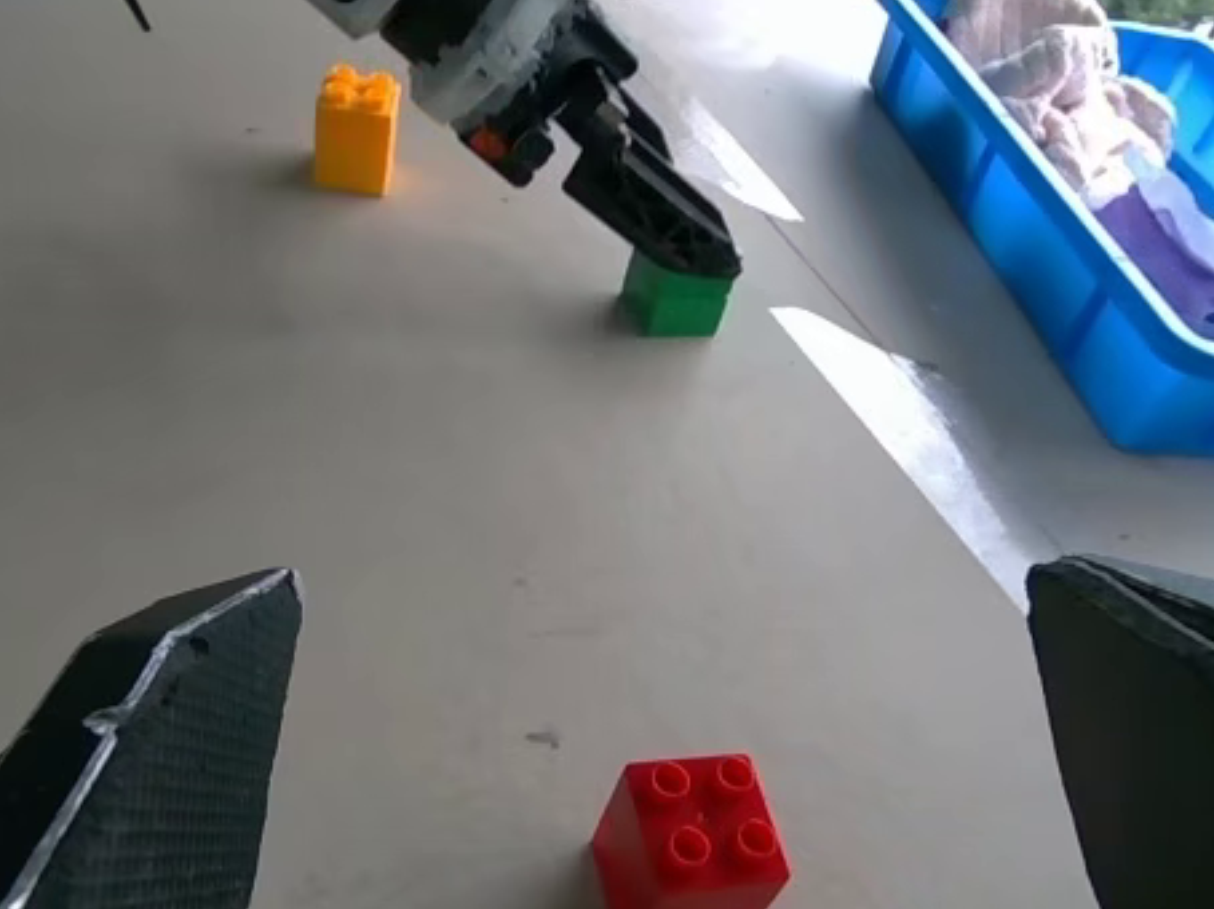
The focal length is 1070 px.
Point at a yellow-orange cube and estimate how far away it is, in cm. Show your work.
Pixel: (356, 124)
Edges: (350, 194), (361, 72)
Size in pixels = √((361 − 350)² + (194 − 72)²) = 122 px
True size ≈ 4.6 cm
Depth = focal length × true size ÷ size in pixels = 1070 × 4.6 ÷ 122 = 40.3 cm
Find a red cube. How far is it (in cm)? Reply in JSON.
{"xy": [693, 851], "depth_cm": 21.6}
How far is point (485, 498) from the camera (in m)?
0.321
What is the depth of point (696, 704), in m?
0.282
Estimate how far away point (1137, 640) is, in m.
0.079
